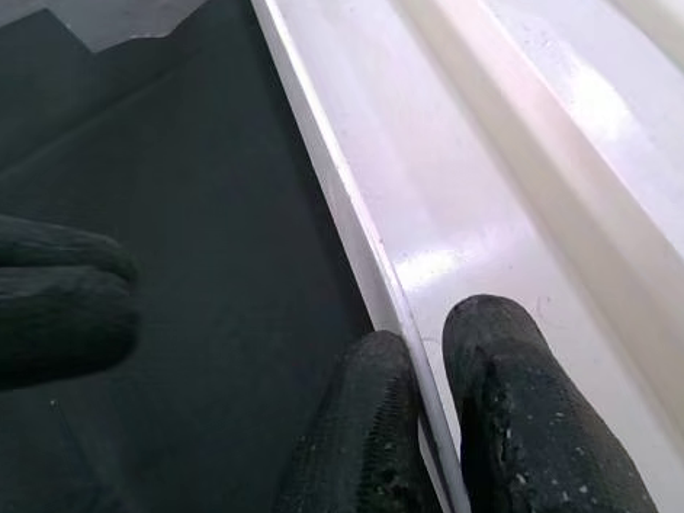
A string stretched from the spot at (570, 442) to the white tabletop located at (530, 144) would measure 6 inches.
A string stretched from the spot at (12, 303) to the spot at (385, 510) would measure 3 inches.
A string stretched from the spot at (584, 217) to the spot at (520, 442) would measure 5 inches.
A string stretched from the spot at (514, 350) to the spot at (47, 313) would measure 3 inches.
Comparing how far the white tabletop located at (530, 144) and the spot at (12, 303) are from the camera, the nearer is the spot at (12, 303).
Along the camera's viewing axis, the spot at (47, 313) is 4 inches out.
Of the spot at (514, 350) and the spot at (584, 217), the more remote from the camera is the spot at (584, 217).
